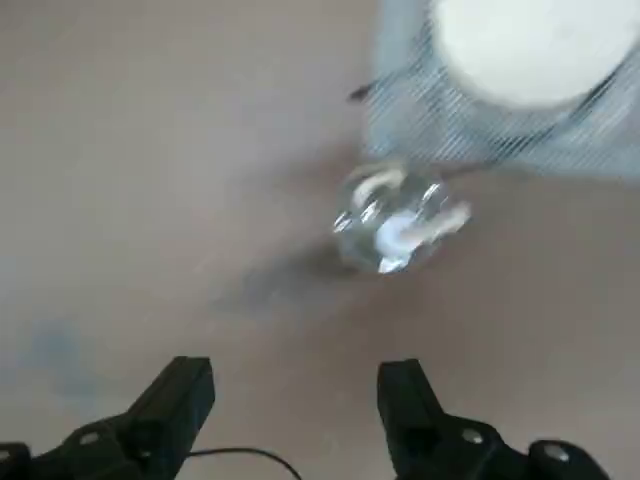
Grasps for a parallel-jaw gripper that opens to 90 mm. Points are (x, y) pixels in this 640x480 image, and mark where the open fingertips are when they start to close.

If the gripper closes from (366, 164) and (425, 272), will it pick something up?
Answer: Yes

